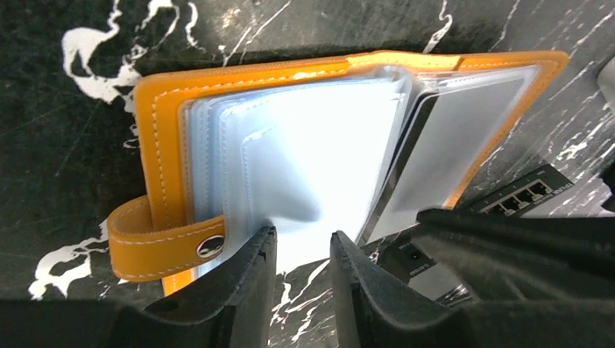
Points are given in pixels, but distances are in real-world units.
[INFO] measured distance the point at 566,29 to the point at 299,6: 5.4 inches
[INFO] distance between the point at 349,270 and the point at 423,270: 6.3 inches
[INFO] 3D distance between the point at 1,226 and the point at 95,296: 1.9 inches
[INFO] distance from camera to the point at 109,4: 2.9 inches
